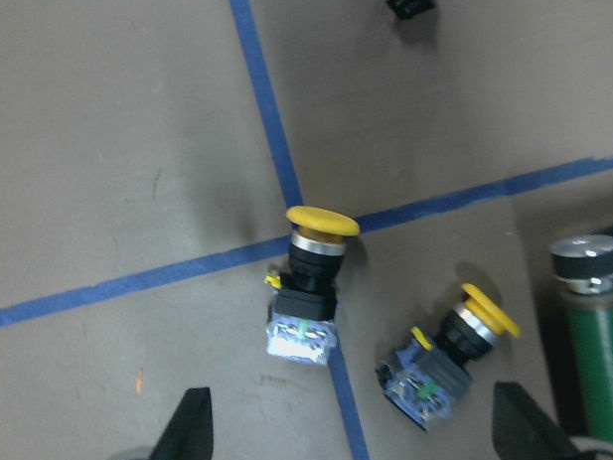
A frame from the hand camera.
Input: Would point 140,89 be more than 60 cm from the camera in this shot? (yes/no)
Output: no
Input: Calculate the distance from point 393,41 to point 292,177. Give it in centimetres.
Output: 9.2 cm
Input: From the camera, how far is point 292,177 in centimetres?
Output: 25.6 cm
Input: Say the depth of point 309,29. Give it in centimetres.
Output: 24.5 cm
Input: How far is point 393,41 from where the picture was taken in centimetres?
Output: 24.9 cm
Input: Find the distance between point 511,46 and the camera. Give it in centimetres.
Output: 25.4 cm
